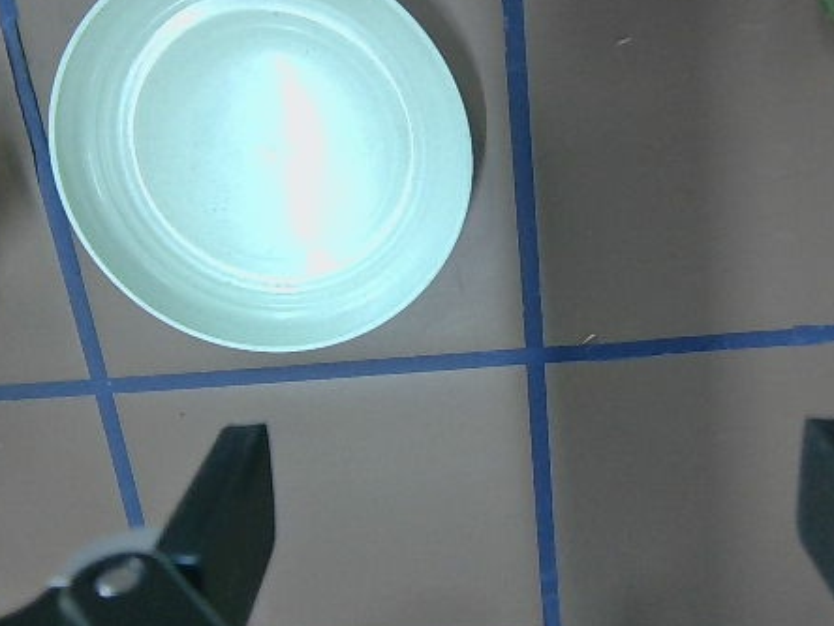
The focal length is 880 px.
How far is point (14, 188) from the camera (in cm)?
44.3
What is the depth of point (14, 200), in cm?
44.5
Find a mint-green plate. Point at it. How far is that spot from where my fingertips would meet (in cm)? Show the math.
Where the fingertips would meet: at (534, 438), depth ≈ 15.9 cm
Mint-green plate: at (262, 151), depth ≈ 42.7 cm
Ahead = object depth - fingertip depth = 42.7 - 15.9 = 26.8 cm
Right of the fingertips ≈ -11.3 cm
Down from the fingertips ≈ -7.4 cm
Total distance = √(ahead² + right² + down²) = √(26.8² + (-11.3)² + (-7.4)²) = 30.0 cm
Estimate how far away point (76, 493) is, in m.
0.508
